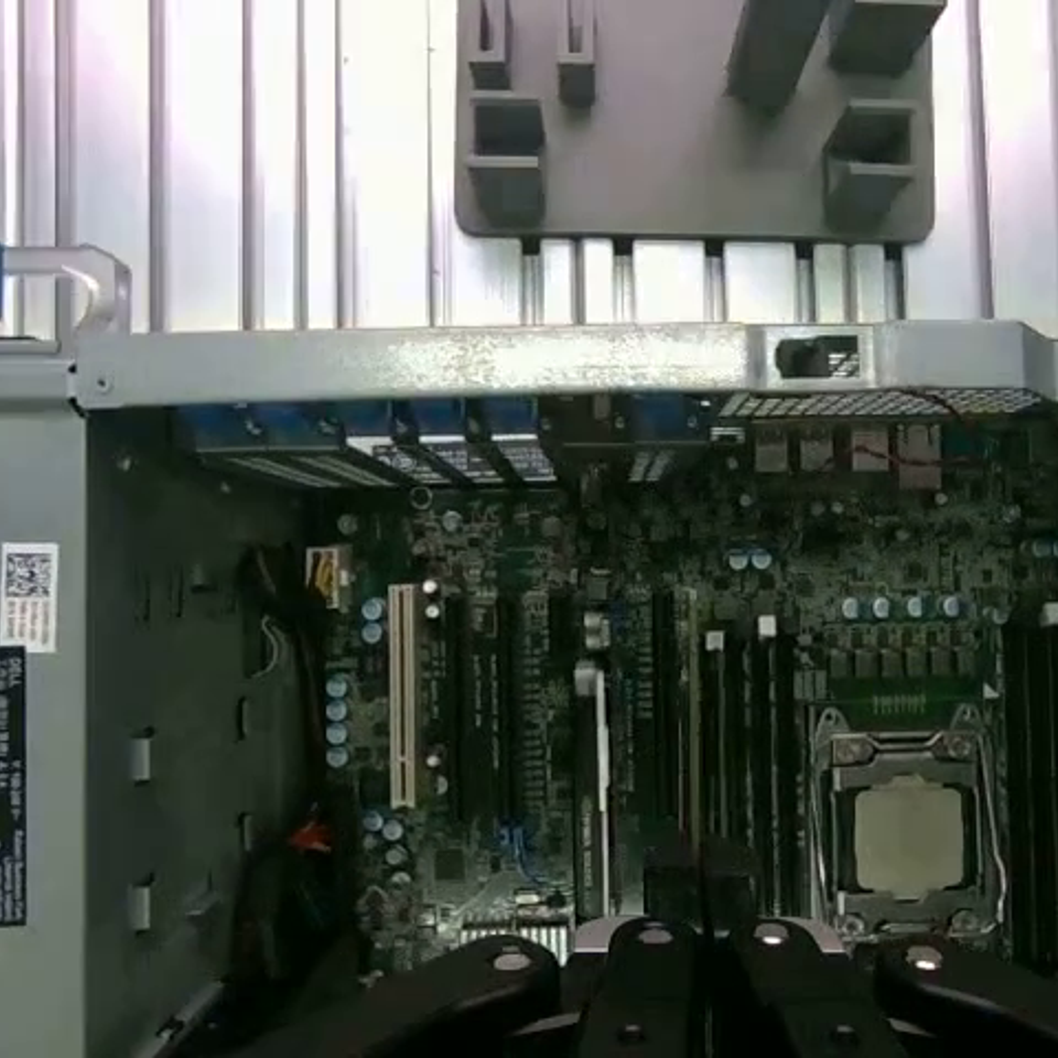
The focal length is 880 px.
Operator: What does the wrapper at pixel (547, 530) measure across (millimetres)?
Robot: I'd need a view that shows the wrapper, and this one doesn't.
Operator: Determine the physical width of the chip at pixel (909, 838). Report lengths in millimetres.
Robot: 44 millimetres or so.
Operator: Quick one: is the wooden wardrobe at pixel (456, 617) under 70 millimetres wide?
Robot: I can't see the wooden wardrobe here.
